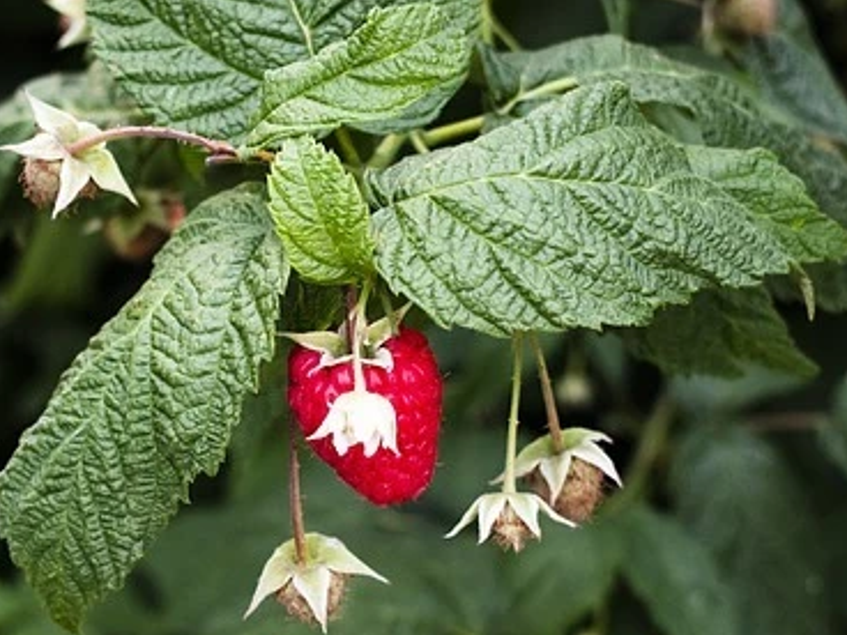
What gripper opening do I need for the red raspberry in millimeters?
18
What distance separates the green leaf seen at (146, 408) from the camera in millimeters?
323
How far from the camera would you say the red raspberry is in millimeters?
323
